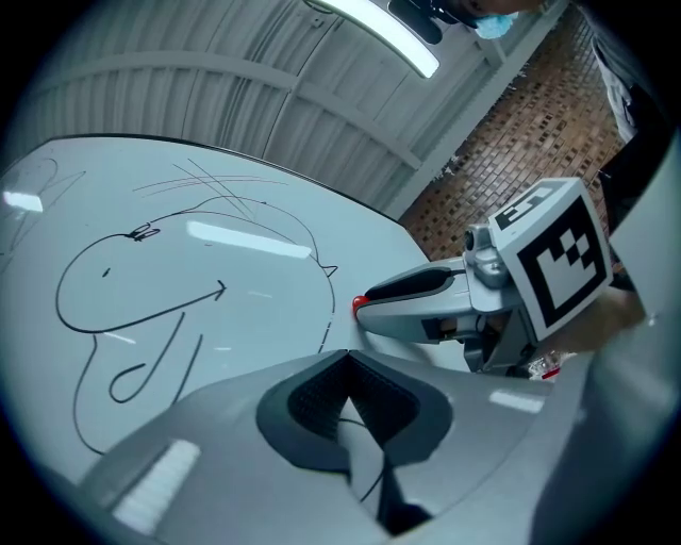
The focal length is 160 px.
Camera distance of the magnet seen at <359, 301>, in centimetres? 16.6 cm
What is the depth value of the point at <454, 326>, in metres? 0.098 m
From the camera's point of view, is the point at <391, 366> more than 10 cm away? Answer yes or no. no
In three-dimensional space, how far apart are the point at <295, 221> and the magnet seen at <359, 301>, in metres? 0.139 m
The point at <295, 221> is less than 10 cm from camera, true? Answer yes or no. no
